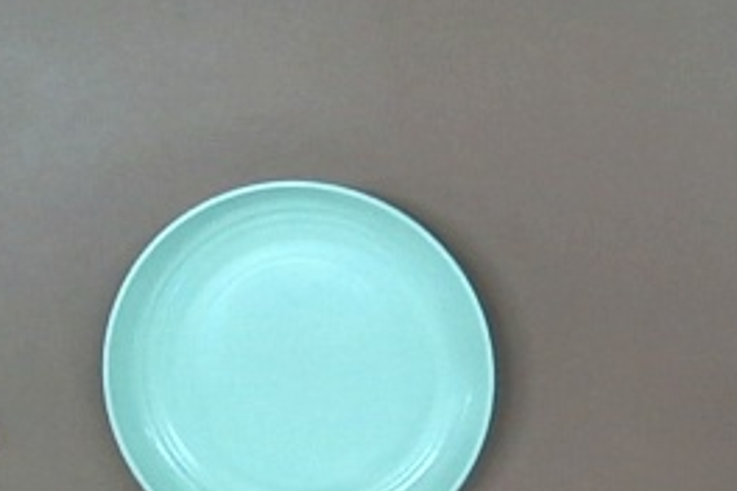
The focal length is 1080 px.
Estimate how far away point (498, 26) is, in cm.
54.4
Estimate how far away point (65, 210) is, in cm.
56.3
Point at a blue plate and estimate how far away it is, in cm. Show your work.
Location: (297, 358)
Edges: (104, 373), (492, 373)
Size in the image = 492 - 104 = 388 px
Actual size: about 19.8 cm
Distance = focal length * actual size / size in the image = 1080 * 19.8 / 388 = 55.1 cm
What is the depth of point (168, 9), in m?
0.55
